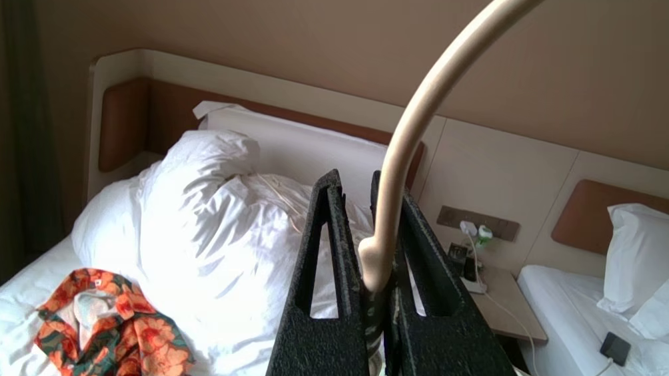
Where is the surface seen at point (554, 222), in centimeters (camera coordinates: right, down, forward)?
(93.8, 14.8, 184.5)

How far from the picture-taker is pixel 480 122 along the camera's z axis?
5.609ft

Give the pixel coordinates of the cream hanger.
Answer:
(431,86)

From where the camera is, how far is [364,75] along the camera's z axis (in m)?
1.66

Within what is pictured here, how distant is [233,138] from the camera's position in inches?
47.53

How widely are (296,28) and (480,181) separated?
0.95 meters

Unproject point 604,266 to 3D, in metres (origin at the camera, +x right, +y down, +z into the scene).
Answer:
(1.203, 0.351, 1.913)

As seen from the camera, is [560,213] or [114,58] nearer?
[114,58]

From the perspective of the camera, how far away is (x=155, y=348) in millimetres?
910

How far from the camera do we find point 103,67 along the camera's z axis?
4.589 feet

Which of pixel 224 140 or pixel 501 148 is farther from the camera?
pixel 501 148

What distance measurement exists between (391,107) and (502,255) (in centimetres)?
83.1

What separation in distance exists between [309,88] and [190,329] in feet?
3.38

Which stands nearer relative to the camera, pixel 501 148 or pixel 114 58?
pixel 114 58

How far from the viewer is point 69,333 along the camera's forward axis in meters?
0.96

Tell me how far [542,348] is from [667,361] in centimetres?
38.9

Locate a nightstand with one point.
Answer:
(508, 299)

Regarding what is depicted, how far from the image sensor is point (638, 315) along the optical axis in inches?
63.42

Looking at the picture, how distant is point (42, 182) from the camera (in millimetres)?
1873
